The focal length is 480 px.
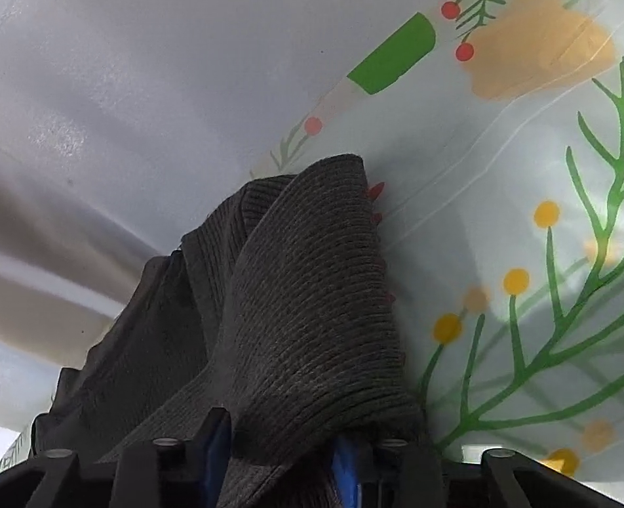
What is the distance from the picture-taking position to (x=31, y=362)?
1.372 ft

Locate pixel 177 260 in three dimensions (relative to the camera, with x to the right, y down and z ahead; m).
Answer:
(-0.084, 0.003, 0.301)

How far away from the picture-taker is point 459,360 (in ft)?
0.518

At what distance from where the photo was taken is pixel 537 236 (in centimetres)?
15.5

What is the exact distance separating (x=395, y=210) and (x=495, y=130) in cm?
5.5

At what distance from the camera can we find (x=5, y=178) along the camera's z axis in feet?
1.027

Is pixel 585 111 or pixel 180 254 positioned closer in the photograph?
pixel 585 111

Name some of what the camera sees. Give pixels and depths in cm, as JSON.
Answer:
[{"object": "floral-print table", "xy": [598, 228], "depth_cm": 13.8}]

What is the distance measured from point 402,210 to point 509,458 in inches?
5.33

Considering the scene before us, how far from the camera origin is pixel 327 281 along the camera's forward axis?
14.3 cm

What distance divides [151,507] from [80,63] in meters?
0.299

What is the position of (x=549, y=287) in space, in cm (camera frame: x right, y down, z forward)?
(7.6, 0.9, 14.4)

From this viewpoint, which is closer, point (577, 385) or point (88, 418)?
point (577, 385)

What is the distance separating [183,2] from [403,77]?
0.489 ft

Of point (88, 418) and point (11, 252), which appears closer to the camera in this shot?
point (88, 418)

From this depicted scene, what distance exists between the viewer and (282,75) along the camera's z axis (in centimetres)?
33.0

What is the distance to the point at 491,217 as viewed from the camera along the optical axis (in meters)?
0.172

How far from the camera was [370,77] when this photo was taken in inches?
10.43
